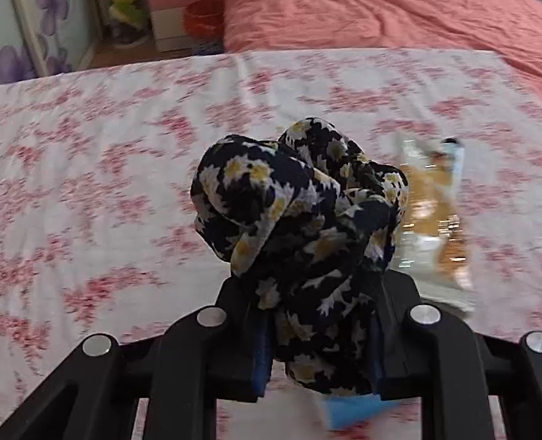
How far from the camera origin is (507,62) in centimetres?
90.1

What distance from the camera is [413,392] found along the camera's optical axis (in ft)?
0.22

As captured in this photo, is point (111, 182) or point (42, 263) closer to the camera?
point (42, 263)

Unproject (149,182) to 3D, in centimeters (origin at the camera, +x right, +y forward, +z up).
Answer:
(-9.2, 27.8, 2.6)

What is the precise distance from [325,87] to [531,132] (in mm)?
211

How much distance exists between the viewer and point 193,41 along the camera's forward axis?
1.67 meters

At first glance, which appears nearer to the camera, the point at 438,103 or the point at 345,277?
the point at 345,277

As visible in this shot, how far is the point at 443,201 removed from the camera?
0.20 m

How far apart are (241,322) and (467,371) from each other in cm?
4.8

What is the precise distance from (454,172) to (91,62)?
7.237 ft

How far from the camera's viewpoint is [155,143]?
306 millimetres

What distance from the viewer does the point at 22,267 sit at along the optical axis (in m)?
0.23

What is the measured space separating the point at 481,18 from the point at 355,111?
1201 millimetres

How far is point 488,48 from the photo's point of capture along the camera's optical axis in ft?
3.14

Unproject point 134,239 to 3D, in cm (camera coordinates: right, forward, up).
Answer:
(-9.2, 24.7, -1.5)

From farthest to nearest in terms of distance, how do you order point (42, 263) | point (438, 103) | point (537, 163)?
1. point (438, 103)
2. point (537, 163)
3. point (42, 263)

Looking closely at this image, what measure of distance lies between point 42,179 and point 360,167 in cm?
28.2

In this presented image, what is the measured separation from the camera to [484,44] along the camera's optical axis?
0.96m

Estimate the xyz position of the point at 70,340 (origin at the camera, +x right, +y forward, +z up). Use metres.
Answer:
(-0.121, 0.201, -0.077)

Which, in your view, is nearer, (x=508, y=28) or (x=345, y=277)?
(x=345, y=277)

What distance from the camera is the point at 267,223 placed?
0.08m

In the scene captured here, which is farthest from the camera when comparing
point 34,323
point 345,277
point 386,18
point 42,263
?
point 386,18

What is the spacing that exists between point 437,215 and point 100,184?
240 millimetres
